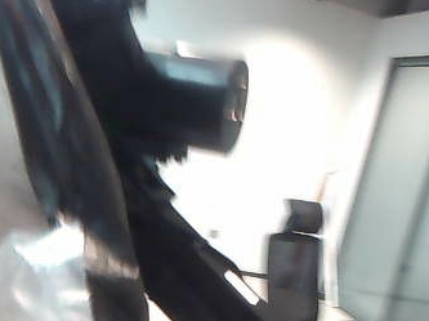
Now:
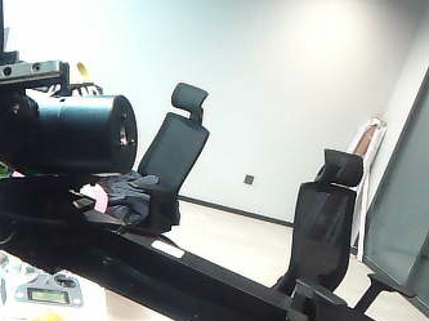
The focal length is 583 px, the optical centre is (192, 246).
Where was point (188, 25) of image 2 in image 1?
hidden
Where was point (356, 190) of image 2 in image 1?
[319, 236]
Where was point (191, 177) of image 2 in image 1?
hidden
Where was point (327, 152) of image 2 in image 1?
[288, 202]
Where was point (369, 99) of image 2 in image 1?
[322, 148]
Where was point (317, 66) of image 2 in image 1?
[269, 120]
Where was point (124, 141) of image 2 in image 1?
moved
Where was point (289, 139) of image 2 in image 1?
[249, 192]
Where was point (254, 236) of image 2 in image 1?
hidden
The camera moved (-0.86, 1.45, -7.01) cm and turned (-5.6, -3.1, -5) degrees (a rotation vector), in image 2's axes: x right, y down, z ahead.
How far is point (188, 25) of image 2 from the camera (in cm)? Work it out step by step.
Same point in image 1: hidden, so can't triangulate
Estimated depth ≈ 490.2 cm
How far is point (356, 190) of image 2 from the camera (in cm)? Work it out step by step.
Same point in image 1: (319, 236)
Lens distortion: small
With the camera's turn undone = (319, 236) rotated by (5.6, 3.1, 5) degrees = (356, 191)
Shift in y = 191 − 190 = 1 px, too small to triangulate
Estimated depth ≈ 276.4 cm
